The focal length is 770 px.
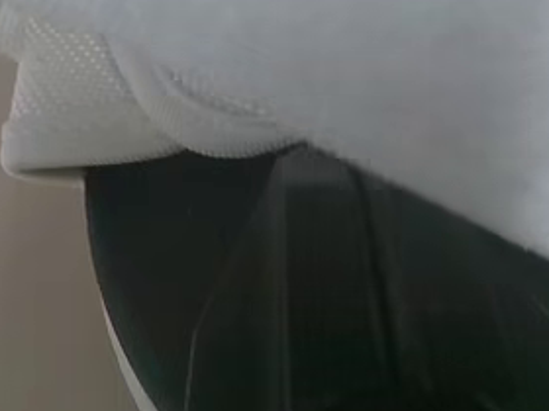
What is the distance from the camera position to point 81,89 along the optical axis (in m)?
0.112

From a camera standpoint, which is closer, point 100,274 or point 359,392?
point 359,392

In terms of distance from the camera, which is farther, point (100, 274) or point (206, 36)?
point (100, 274)

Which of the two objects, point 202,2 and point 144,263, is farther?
point 144,263

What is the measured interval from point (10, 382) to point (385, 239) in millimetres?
87

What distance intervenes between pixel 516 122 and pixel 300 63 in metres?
0.015

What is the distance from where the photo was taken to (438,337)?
62mm

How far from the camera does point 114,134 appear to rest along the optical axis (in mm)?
109

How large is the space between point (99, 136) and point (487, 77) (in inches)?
2.81

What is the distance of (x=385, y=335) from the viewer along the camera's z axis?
0.062m

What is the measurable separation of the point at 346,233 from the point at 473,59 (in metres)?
0.023

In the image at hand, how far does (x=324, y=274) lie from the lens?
0.066 m

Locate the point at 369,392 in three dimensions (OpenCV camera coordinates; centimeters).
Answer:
(0.7, 1.4, 5.9)

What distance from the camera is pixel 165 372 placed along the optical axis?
100mm

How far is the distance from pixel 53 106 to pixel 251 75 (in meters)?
0.070

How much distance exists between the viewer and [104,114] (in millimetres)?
110

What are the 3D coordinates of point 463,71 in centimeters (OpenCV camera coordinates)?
(1.3, -0.9, 5.1)

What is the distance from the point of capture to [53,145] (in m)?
0.113

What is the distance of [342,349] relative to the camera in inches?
2.42

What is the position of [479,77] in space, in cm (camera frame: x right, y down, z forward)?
(1.4, -0.9, 5.1)
